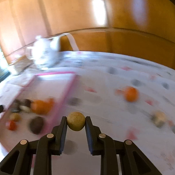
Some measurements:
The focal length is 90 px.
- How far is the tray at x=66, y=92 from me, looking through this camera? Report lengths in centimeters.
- About 22.4cm.
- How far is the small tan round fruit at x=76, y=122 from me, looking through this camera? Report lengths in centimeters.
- About 10.3cm.
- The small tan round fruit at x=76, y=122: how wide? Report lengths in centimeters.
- About 2.3cm.
